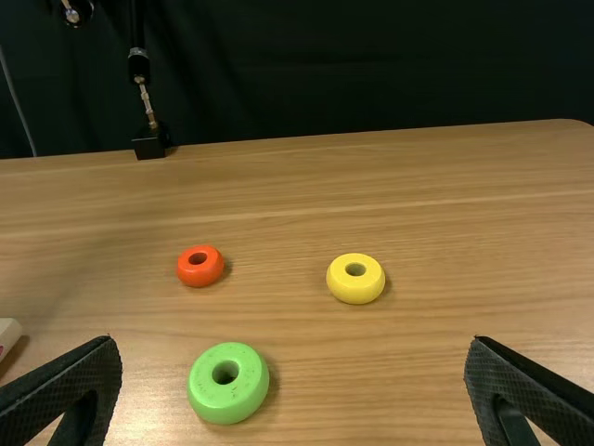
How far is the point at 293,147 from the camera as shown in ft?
1.873

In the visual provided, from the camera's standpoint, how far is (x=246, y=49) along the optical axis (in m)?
0.638

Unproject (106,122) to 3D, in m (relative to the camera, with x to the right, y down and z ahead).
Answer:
(-0.367, -0.204, 0.710)

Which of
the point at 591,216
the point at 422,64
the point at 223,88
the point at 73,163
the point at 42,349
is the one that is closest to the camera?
the point at 42,349

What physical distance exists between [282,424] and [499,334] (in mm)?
170

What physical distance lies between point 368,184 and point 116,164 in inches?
15.58

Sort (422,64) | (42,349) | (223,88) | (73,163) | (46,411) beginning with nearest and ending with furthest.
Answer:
(46,411), (42,349), (73,163), (422,64), (223,88)

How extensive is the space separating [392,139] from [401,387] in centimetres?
41.8

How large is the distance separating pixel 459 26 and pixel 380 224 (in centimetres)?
43.3

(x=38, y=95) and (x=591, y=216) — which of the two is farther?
(x=38, y=95)

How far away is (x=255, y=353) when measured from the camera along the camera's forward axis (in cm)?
24.3

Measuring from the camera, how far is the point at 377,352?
26.0 centimetres

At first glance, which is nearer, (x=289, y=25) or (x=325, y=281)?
(x=325, y=281)

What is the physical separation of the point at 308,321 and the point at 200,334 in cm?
8.6

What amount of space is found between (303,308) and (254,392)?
0.298 ft

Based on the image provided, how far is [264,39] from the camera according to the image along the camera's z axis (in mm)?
628

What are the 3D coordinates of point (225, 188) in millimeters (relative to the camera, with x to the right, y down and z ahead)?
(-88, -49, 479)

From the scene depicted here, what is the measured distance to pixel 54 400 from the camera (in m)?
0.071

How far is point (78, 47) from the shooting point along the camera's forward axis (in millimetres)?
638

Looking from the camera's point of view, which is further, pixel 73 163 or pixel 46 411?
pixel 73 163

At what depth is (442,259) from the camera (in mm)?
334

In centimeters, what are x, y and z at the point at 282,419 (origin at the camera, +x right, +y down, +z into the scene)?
(-0.5, 12.3, 22.5)

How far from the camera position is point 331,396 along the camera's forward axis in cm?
23.6
